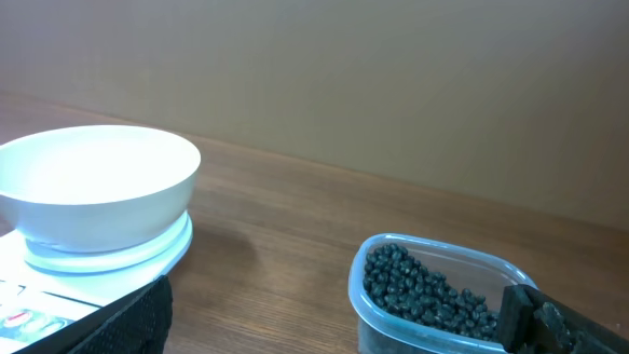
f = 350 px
Swinging the camera left or right: which one points it more at the bowl @ column 97, row 179?
=> left
Turn this picture through a half turn: is the bowl @ column 97, row 179 then on the right or left of it?
=> right
